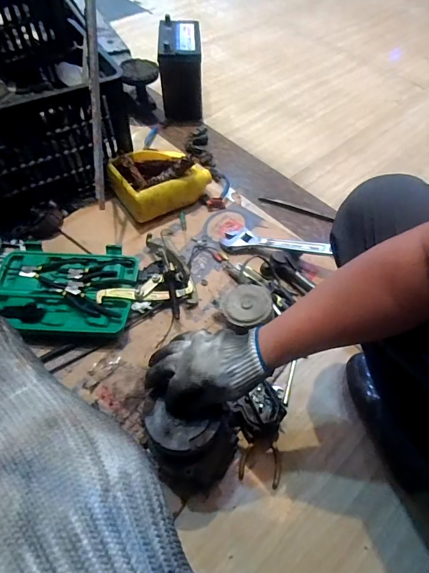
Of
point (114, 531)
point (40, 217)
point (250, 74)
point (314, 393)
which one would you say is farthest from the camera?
point (250, 74)

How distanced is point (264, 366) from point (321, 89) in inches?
53.30

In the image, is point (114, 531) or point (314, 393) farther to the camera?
point (314, 393)

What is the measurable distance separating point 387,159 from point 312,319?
39.67 inches

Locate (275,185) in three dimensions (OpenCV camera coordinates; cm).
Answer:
(18.1, -29.4, 106.7)

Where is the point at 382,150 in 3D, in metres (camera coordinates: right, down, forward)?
(0.565, -0.455, 1.202)

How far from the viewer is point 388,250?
0.363 m

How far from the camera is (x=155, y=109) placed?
1242 mm

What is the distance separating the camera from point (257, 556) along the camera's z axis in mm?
577

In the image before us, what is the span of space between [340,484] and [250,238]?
54.2 centimetres

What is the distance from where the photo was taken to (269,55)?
1566mm

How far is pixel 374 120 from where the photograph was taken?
1.284 m

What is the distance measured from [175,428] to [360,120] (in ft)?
4.044

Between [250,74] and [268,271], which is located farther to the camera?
[250,74]

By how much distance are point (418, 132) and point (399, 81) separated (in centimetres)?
36.9

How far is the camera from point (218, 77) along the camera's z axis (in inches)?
56.66

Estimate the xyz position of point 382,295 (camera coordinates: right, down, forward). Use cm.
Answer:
(17.2, 0.9, 36.9)

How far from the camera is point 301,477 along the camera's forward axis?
63.0 cm

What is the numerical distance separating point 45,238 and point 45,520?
0.913 metres

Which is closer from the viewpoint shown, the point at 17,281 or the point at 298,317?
the point at 298,317

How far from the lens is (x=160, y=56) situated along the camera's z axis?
1.067 metres

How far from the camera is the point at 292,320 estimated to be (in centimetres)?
42.3

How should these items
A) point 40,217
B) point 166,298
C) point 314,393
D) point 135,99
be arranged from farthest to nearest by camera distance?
point 135,99 → point 40,217 → point 166,298 → point 314,393
